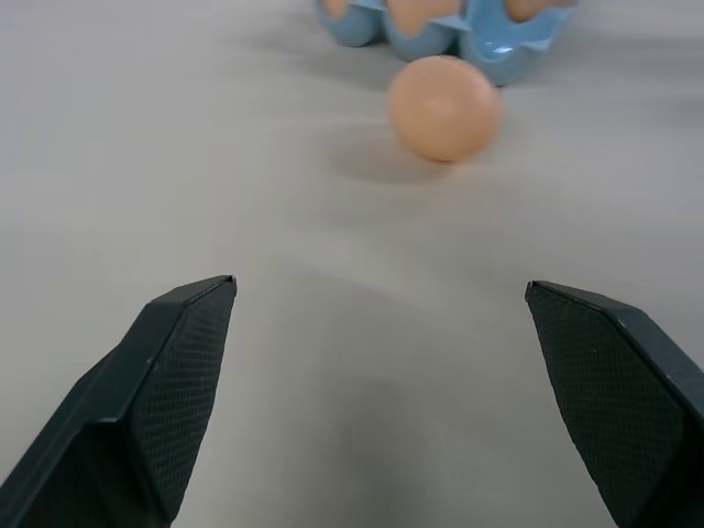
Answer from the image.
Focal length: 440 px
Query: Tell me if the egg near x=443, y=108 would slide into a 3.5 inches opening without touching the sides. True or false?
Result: true
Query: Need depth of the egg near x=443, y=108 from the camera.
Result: In camera coordinates, the egg near x=443, y=108 has a depth of 168 millimetres.
